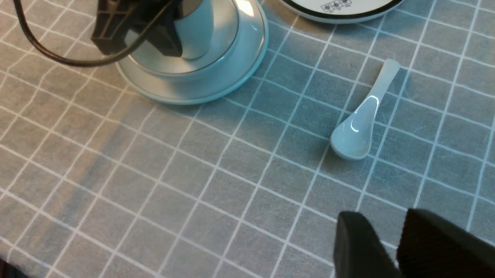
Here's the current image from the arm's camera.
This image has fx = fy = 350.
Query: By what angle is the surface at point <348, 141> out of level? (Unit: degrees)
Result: 13
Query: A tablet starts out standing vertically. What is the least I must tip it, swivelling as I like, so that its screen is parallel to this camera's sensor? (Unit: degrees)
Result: 66
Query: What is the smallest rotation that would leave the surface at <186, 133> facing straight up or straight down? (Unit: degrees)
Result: 0
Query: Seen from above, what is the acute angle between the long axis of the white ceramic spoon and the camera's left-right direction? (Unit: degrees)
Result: 53
